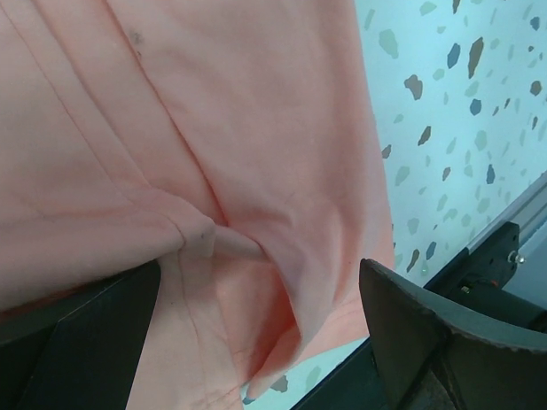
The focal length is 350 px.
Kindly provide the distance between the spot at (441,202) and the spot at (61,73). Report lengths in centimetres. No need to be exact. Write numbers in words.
twenty-five centimetres
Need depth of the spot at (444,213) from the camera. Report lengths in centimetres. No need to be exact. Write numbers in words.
twenty-seven centimetres
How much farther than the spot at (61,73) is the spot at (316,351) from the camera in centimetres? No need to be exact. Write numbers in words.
eleven centimetres
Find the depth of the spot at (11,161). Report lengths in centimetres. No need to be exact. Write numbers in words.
eleven centimetres
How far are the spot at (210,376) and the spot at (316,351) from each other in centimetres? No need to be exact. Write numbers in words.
eight centimetres
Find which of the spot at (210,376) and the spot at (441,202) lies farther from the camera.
the spot at (441,202)
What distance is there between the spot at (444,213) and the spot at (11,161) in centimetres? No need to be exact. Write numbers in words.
twenty-eight centimetres
